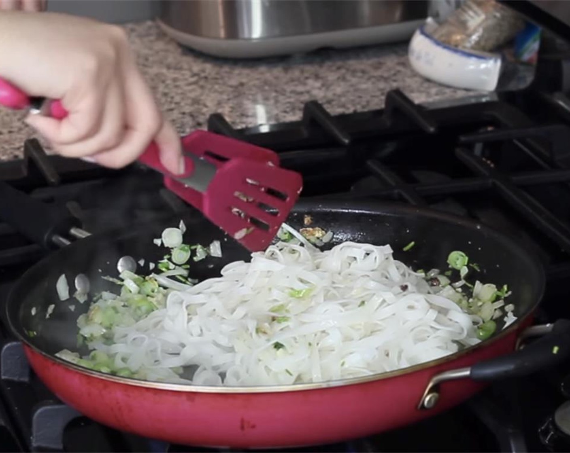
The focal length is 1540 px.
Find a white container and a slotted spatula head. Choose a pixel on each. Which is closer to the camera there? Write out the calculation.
White container: at (452, 62), depth ≈ 126.0 cm
Slotted spatula head: at (246, 199), depth ≈ 90.5 cm
Depths: 90.5 < 126.0
Closer: slotted spatula head
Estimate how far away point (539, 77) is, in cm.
125.1
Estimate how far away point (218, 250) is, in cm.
100.9
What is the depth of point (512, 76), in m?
1.300
